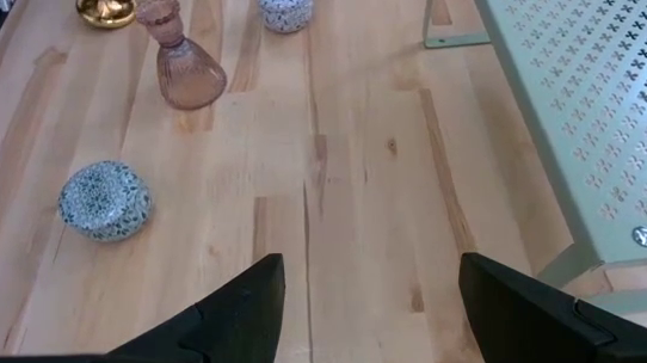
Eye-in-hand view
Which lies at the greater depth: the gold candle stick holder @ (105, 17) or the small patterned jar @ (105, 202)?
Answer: In this photo, of the gold candle stick holder @ (105, 17) and the small patterned jar @ (105, 202), the more distant one is the gold candle stick holder.
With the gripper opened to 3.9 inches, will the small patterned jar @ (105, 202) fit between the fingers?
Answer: Yes.
